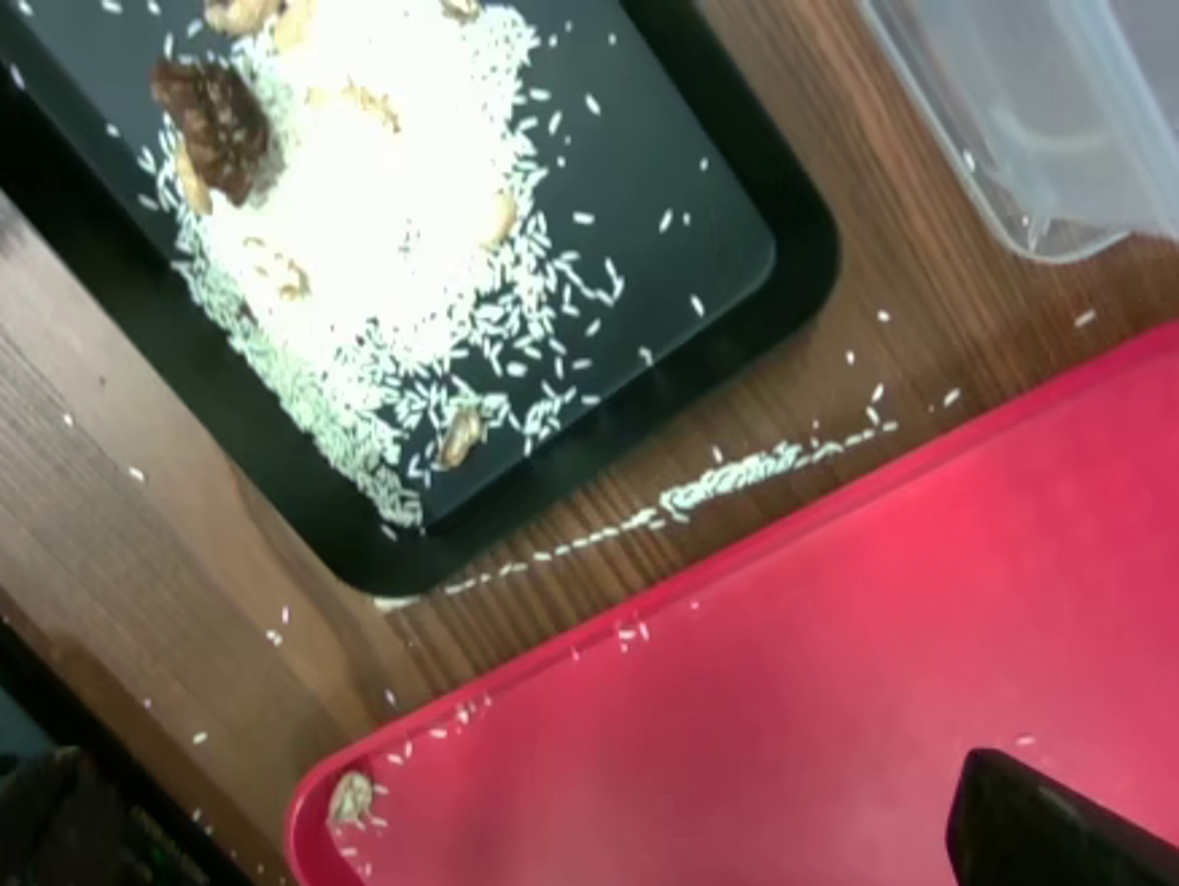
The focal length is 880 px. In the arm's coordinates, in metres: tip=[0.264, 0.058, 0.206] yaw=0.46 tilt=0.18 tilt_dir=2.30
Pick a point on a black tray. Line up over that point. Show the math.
Black tray: pixel (757, 259)
Spot straight below the gripper: (561, 408)
Offset right in the image: about 0.063 m
Offset up in the image: about 0.051 m
Image right, in the arm's axes = (cos(yaw), sin(yaw)) = (cos(0.46), sin(0.46)) = (0.896, 0.444)
Image up, in the arm's axes = (-sin(yaw), cos(yaw)) = (-0.444, 0.896)
Move = offset right * image right + offset up * image up = 0.063 * (0.896, 0.444) + 0.051 * (-0.444, 0.896) = (0.034, 0.074) m
New position = tip + move = (0.264, 0.058) + (0.034, 0.074) = (0.298, 0.132) m
Distance to move = sqrt(0.034^2 + 0.074^2) = 0.081 m
Lined up to begin with (within 0.02 m)? 0.081 >= 0.02, so no
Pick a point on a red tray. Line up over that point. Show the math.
Red tray: pixel (1086, 593)
Spot straight below the gripper: (561, 408)
Offset right in the image: about 0.191 m
Offset up in the image: about -0.062 m
Image right, in the arm's axes = (cos(yaw), sin(yaw)) = (cos(0.46), sin(0.46)) = (0.896, 0.444)
Image up, in the arm's axes = (-sin(yaw), cos(yaw)) = (-0.444, 0.896)
Move = offset right * image right + offset up * image up = 0.191 * (0.896, 0.444) + (-0.062) * (-0.444, 0.896) = (0.199, 0.029) m
New position = tip + move = (0.264, 0.058) + (0.199, 0.029) = (0.463, 0.087) m
Distance to move = sqrt(0.199^2 + 0.029^2) = 0.201 m
Lined up to begin with (within 0.02 m)? 0.201 >= 0.02, so no
